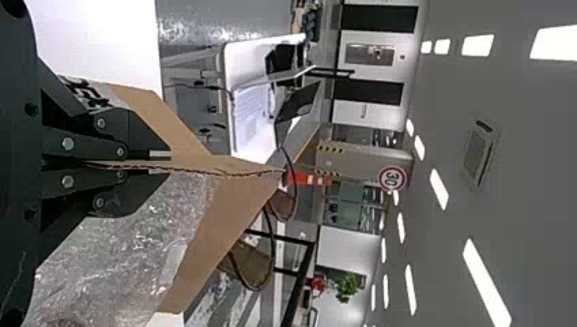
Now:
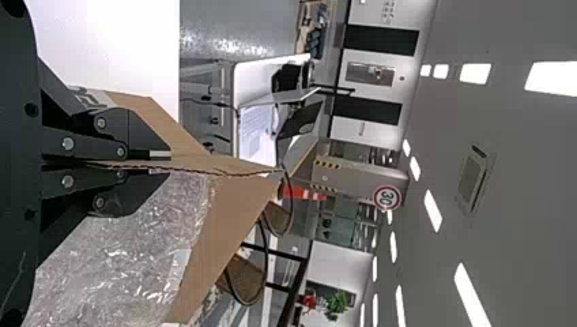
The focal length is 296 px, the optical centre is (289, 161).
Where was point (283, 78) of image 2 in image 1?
[278, 58]
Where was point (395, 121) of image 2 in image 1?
[397, 102]
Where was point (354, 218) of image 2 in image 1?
[360, 202]
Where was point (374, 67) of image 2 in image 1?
[374, 47]
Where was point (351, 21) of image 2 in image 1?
[348, 1]
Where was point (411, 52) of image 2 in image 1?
[411, 29]
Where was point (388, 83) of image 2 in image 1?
[388, 63]
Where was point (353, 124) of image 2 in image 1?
[354, 107]
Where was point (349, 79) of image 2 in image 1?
[348, 61]
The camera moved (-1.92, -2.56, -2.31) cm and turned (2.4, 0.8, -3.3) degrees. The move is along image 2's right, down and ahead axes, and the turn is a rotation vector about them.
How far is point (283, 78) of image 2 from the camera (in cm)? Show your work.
Same point in image 1: (278, 58)
Lens distortion: small
Corrected for the turn = (278, 58) rotated by (-2.4, -0.8, 3.3) degrees = (280, 71)
Parallax in y = 71 − 78 = -7 px, too small to triangulate
Depth by eye ≈ 139.8 cm
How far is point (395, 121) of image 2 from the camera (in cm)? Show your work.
Same point in image 1: (397, 102)
Lens distortion: small
Corrected for the turn = (397, 102) rotated by (-2.4, -0.8, 3.3) degrees = (394, 121)
Parallax in x = 394 − 395 = -1 px, too small to triangulate
Depth by eye ≈ 893.8 cm
